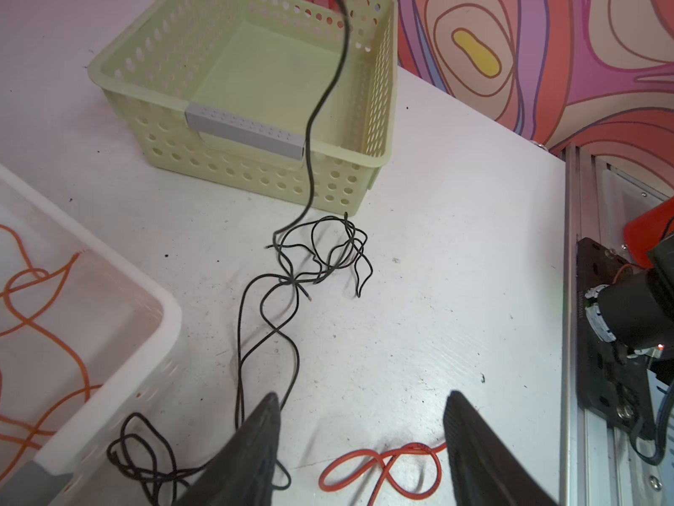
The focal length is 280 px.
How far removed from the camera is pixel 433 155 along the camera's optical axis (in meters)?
0.357

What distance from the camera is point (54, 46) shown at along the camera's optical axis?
319 millimetres

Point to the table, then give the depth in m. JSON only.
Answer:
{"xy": [460, 219], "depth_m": 0.314}

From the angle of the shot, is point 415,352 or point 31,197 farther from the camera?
point 415,352

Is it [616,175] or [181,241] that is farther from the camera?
[616,175]

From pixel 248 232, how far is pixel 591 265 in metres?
0.382

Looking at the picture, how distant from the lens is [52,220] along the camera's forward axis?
0.159 meters

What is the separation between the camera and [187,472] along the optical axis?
7.01 inches

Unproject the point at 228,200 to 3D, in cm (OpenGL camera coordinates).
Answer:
(-9.8, 4.5, -26.9)

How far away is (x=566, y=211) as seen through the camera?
0.367m

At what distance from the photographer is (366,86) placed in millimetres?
387

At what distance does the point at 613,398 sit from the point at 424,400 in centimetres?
18.3

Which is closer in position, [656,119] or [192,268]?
[192,268]

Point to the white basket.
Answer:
(149, 307)

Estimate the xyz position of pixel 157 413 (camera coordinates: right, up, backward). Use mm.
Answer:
(-111, -94, -190)

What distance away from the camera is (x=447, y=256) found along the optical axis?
287mm

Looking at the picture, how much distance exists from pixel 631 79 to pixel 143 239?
0.619 metres

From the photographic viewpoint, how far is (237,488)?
0.072 meters

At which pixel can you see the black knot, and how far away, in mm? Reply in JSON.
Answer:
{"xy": [295, 279], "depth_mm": 246}

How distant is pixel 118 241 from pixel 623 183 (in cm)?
67.0
